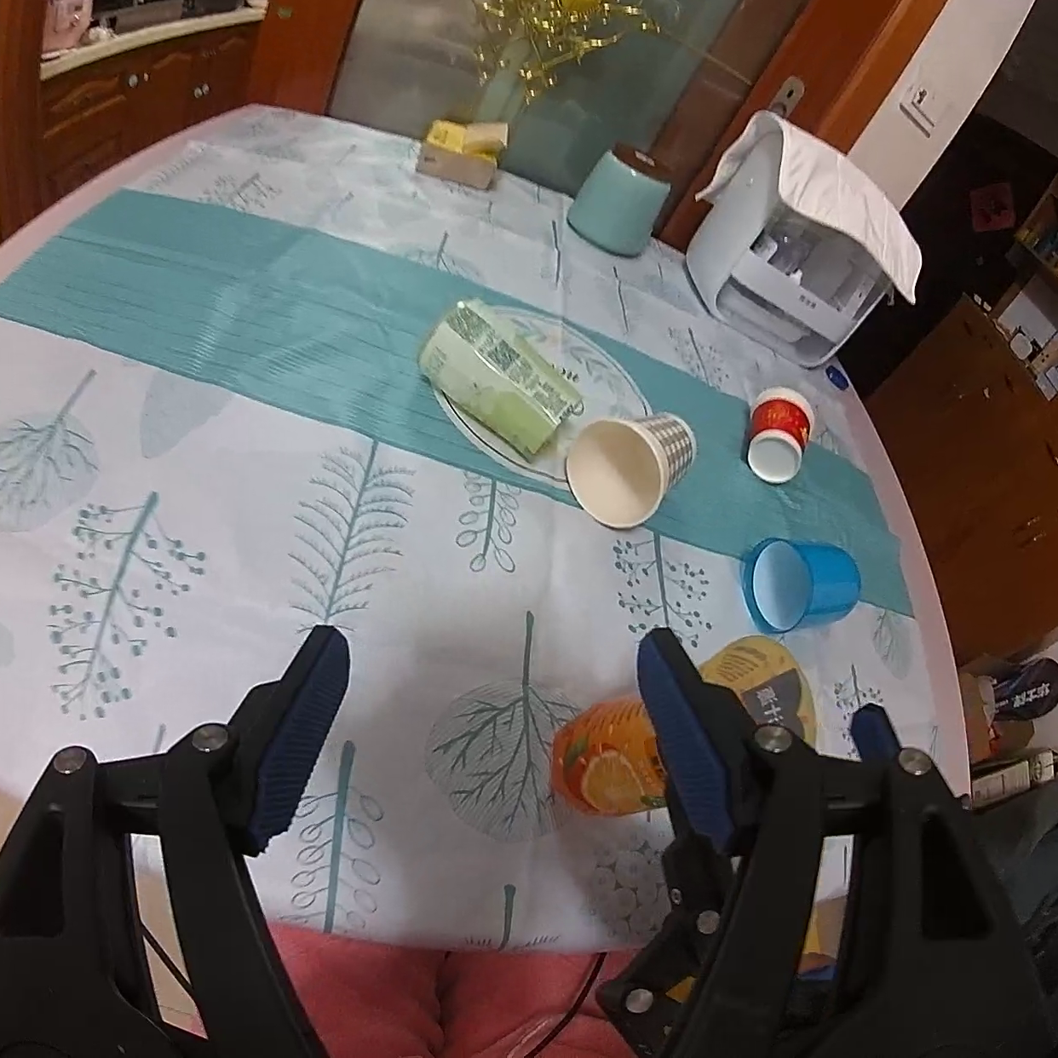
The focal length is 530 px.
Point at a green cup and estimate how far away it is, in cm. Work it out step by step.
Location: (501, 382)
Opposite edges: (437, 323), (558, 430)
Size in the image = √((558 - 437)² + (430 - 323)²) = 162 px
True size ≈ 13.5 cm
Distance from the camera = focal length × true size / size in the image = 530 × 13.5 / 162 = 44.2 cm
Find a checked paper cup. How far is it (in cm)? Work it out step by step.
Location: (629, 471)
Opposite edges: (627, 419), (636, 527)
Size in the image = √((636 - 627)² + (527 - 419)²) = 108 px
True size ≈ 9.2 cm
Distance from the camera = focal length × true size / size in the image = 530 × 9.2 / 108 = 45.1 cm
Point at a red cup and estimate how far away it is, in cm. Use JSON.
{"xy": [778, 433], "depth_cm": 56.0}
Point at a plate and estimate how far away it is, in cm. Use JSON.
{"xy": [595, 377], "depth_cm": 58.9}
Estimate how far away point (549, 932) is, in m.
0.247
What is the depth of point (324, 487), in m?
0.379
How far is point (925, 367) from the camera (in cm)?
226.6
